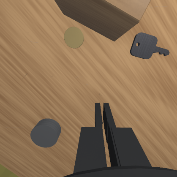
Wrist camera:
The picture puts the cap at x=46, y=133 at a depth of 128 mm.
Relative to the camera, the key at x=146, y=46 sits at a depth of 101 mm.
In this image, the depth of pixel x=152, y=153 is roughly 151 mm.
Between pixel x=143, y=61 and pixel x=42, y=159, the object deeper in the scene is pixel x=42, y=159.
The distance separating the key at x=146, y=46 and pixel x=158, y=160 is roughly 175 mm.
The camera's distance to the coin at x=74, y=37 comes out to 103 mm.
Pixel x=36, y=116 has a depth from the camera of 138 mm.
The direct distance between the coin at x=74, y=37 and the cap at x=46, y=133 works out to 120 mm.
